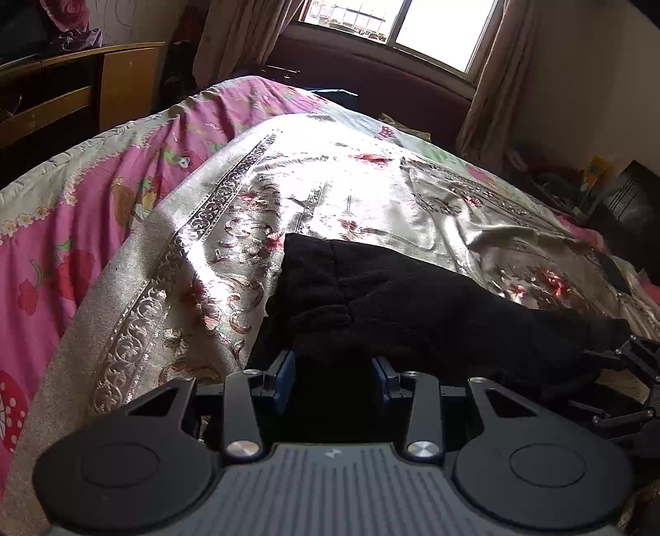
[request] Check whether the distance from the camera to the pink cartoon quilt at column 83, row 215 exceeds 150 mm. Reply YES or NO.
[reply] YES
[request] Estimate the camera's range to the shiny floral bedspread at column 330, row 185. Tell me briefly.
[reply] Maybe 442 mm.
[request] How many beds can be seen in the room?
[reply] Just one
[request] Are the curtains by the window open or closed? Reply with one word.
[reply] Open
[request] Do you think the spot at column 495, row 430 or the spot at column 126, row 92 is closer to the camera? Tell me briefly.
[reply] That would be the spot at column 495, row 430.
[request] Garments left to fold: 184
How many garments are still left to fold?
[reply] 184 garments
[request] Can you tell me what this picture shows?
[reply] A black gripper is in front of a bed with a shiny floral cover and a pink patterned quilt, with a dark piece of cloth lying on top and a bright window behind.
